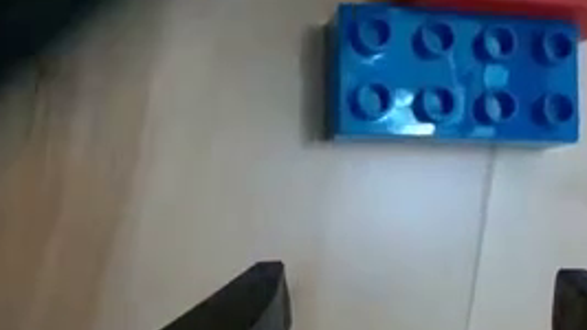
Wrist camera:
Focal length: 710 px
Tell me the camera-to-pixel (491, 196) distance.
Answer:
around 20 cm
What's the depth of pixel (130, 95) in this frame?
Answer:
around 18 cm
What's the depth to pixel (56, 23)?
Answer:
around 18 cm
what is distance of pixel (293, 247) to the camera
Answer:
around 19 cm
